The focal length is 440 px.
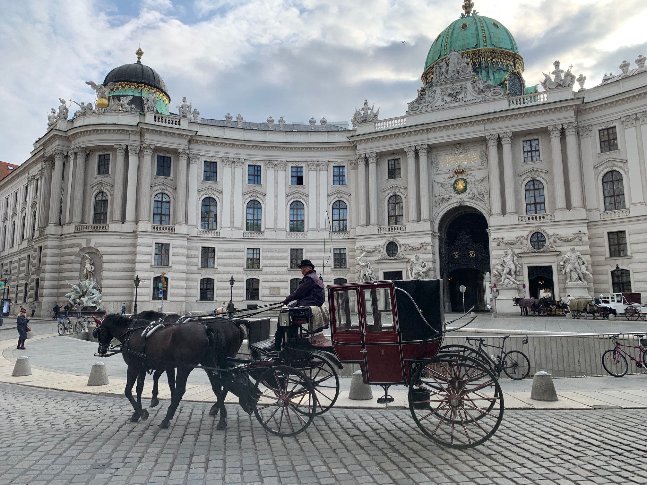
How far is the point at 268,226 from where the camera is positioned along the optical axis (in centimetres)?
4353

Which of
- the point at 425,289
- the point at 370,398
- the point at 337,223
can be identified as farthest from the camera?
the point at 337,223

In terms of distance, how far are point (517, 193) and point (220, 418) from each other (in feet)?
119

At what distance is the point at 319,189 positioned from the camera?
146 ft

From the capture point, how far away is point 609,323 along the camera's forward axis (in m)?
25.0

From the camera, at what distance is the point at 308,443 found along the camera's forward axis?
6859 mm

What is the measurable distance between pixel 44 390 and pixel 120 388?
1955mm

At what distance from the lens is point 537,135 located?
38.1m

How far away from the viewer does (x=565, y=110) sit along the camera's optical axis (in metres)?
36.3

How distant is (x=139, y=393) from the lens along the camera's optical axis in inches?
317

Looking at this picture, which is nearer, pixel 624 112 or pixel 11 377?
pixel 11 377

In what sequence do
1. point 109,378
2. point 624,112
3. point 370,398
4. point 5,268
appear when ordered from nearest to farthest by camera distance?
point 370,398 → point 109,378 → point 624,112 → point 5,268

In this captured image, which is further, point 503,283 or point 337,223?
point 337,223

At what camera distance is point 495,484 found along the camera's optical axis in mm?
5211

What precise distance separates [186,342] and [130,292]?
3409 cm

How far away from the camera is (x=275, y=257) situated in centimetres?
4300

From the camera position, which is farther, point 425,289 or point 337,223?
point 337,223

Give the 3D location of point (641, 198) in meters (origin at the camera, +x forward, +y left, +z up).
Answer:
(33.84, -24.29, 3.40)

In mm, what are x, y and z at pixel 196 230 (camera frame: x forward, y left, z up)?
(41781, 11986, 1167)

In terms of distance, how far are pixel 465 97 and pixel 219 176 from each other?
24144 mm

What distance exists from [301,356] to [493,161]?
3506cm

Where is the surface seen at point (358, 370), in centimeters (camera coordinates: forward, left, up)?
(1090, -86, -317)

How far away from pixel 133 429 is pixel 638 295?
107 ft
